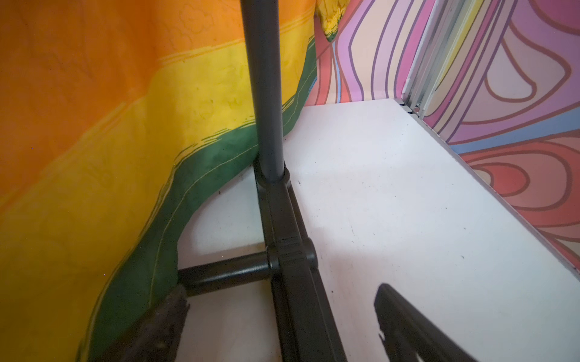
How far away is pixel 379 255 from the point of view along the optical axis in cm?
18.4

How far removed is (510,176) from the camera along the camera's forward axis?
0.863 ft

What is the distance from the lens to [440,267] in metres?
0.17

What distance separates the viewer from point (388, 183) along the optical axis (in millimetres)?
241

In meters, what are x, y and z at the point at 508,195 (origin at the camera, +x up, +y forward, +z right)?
(-0.018, 0.266, 0.300)

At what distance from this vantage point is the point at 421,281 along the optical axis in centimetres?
16.7

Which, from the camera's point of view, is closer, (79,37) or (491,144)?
(79,37)

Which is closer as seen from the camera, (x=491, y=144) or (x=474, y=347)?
(x=474, y=347)

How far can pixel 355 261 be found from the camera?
0.594 ft

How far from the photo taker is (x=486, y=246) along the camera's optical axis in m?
0.18

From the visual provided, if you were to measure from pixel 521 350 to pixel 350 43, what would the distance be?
1.285 ft

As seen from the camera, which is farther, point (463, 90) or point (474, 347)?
point (463, 90)

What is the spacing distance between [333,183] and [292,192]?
0.07 m

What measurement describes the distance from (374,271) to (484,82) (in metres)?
0.31

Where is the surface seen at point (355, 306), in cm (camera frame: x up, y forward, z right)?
(-9.2, 15.8, 5.9)

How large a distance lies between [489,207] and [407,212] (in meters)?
0.09

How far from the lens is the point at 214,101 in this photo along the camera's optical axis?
0.17 meters

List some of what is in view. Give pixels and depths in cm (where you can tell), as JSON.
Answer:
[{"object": "foot bar", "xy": [281, 314], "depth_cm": 13.2}, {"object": "rainbow hem", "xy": [95, 157]}]
